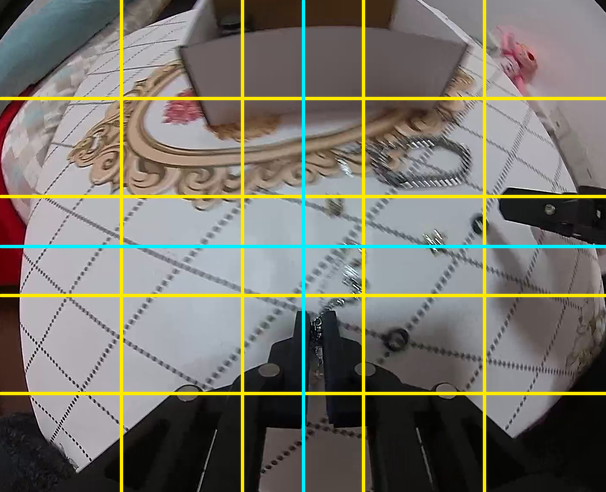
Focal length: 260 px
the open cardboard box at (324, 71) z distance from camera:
13.4 centimeters
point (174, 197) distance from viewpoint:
15.1 centimeters
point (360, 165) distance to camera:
15.6 centimeters
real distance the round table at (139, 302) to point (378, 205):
15.3 centimeters
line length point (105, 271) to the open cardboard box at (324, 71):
18.8 centimeters
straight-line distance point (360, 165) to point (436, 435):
14.7 centimeters
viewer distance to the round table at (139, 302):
13.2 centimeters
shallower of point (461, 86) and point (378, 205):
point (378, 205)
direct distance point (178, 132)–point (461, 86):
25.9 centimeters
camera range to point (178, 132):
16.6 centimeters
